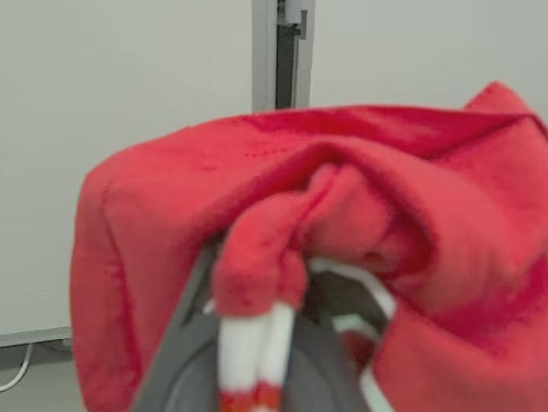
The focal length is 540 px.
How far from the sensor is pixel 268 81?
694 mm

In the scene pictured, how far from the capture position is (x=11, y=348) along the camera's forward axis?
0.855 m

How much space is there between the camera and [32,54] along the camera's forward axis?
2.010ft

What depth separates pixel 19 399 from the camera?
2.501ft

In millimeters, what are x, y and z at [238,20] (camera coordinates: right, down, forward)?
(-43, -223, 651)

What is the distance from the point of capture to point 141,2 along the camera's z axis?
0.617m

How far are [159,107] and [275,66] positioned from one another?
15.6 centimetres

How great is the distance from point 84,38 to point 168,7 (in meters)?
0.103

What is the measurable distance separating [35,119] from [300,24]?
343 millimetres

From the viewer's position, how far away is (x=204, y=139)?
4.81 inches

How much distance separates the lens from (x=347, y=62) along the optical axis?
707mm

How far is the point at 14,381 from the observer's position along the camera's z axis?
789 millimetres

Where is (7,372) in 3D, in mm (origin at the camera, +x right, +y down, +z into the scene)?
(-411, 257, 810)

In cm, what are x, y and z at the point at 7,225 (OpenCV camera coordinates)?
(-35.0, 2.6, 69.5)

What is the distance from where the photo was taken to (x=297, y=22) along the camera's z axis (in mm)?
669
